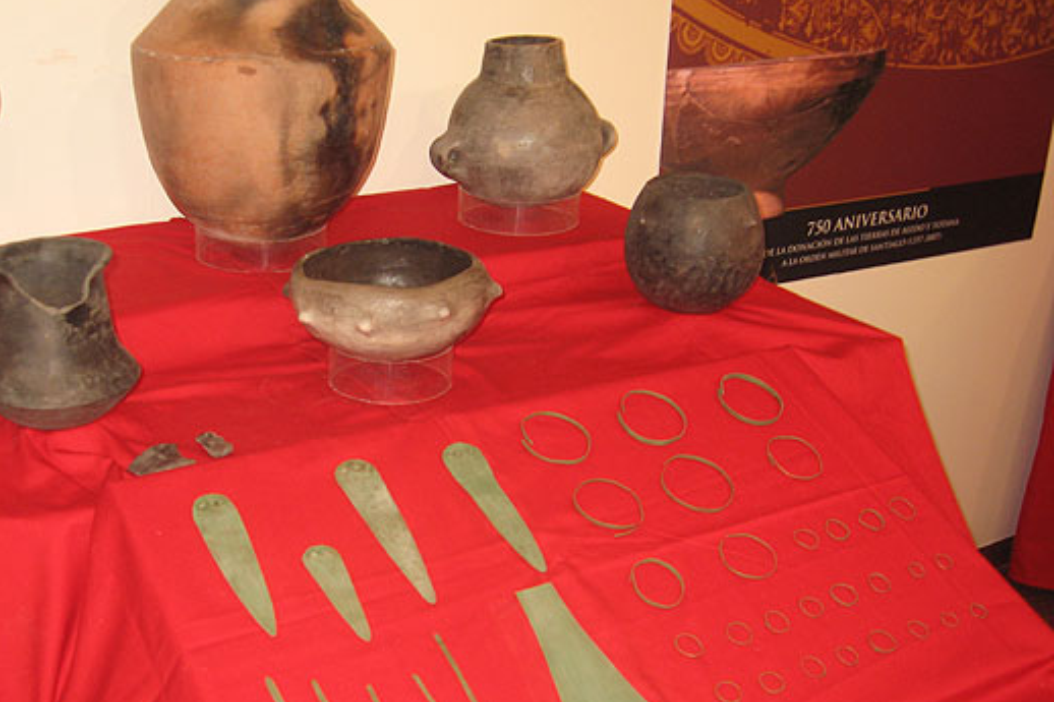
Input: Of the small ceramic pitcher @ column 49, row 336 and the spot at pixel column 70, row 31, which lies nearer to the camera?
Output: small ceramic pitcher @ column 49, row 336
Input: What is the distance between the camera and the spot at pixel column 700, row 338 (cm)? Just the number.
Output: 160.0
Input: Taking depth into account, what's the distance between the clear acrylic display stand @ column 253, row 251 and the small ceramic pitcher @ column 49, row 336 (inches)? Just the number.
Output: 14.1
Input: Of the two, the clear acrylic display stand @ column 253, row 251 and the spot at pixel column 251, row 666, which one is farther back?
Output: clear acrylic display stand @ column 253, row 251
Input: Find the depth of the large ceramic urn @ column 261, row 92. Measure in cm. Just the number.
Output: 146.4
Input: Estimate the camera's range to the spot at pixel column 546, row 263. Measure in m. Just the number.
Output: 1.707
